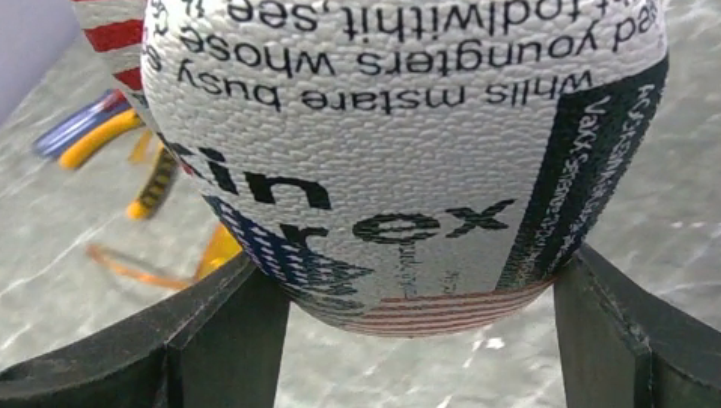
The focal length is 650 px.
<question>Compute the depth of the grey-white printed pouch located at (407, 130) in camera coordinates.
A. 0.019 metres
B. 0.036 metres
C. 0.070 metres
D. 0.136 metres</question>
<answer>C.</answer>
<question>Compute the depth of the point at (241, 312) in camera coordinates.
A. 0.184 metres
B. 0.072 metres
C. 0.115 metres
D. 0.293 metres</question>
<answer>C.</answer>
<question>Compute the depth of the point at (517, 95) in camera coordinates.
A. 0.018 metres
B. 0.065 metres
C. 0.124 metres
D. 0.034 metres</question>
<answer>B.</answer>
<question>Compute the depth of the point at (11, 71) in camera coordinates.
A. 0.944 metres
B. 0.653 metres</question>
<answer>B.</answer>
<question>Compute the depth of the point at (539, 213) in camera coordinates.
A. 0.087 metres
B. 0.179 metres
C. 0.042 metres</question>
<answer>A.</answer>
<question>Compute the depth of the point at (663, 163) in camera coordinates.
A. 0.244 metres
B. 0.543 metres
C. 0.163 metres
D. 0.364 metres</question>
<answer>D.</answer>
